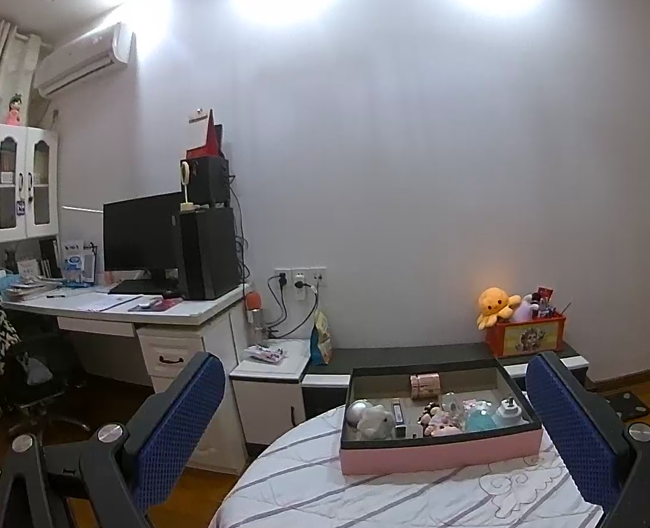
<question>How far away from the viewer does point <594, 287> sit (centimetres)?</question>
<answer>139.2 cm</answer>
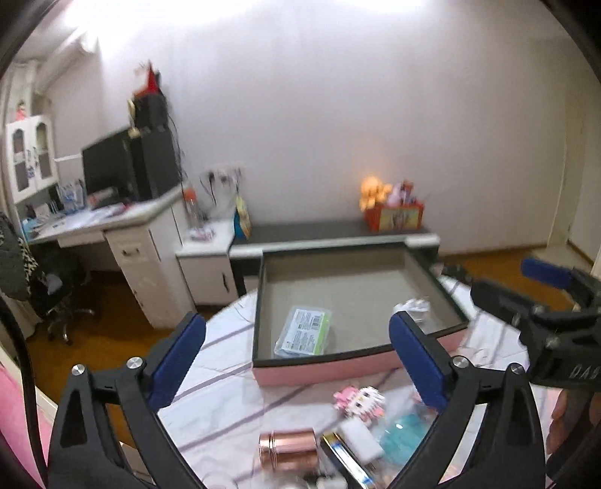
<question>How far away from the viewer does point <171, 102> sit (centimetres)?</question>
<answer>102.0 cm</answer>
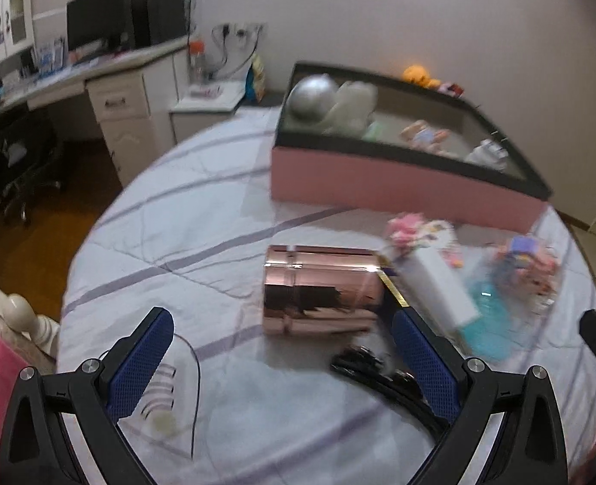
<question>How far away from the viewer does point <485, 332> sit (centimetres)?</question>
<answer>13.4 cm</answer>
